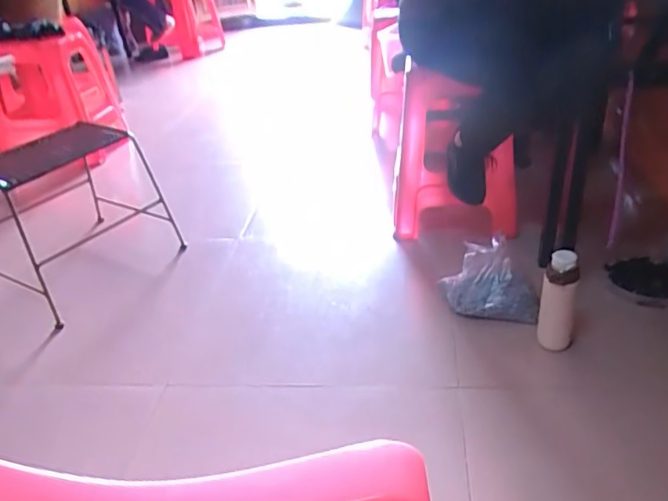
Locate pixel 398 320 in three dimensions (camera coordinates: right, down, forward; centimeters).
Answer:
(14.8, 15.8, 126.6)

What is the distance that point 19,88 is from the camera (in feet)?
7.885

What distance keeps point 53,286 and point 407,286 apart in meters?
0.945

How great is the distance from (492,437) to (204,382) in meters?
0.614

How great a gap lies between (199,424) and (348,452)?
91.9 centimetres

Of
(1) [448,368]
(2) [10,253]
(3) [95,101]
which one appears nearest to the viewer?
(1) [448,368]

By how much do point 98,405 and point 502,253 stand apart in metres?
0.974

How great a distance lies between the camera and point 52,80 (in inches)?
89.27

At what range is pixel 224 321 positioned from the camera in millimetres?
1443

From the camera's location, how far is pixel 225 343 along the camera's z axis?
1.355m

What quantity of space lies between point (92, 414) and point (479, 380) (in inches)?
33.17

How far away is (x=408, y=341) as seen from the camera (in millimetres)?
1210

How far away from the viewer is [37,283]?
4.699 ft

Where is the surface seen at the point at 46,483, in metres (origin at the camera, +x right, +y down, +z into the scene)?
(-0.190, 0.155, 0.387)

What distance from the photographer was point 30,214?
2.011 metres

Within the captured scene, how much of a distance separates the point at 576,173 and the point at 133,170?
6.113 ft

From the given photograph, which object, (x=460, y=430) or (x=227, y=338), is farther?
(x=227, y=338)

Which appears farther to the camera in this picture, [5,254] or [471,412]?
[5,254]

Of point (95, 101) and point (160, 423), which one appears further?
point (95, 101)

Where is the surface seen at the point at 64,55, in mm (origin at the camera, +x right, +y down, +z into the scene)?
(-1032, -751, 2239)

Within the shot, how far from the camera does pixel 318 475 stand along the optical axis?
384mm

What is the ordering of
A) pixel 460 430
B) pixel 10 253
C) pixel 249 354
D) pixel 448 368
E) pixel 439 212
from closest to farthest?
1. pixel 460 430
2. pixel 448 368
3. pixel 249 354
4. pixel 10 253
5. pixel 439 212

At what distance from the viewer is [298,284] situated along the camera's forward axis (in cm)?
148.1
